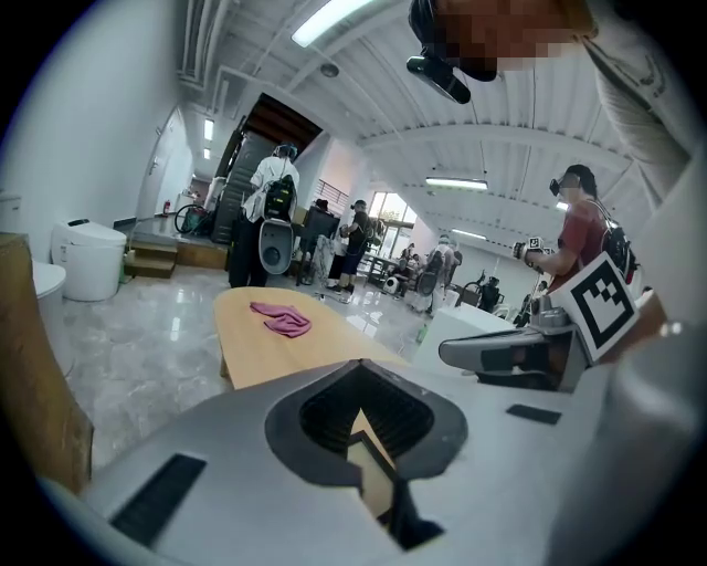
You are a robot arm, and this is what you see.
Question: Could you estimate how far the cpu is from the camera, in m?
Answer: not in view

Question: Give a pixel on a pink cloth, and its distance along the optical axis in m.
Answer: column 282, row 320, 0.51 m

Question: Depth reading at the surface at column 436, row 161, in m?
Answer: 2.60

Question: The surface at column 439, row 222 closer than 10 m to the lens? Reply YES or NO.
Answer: YES

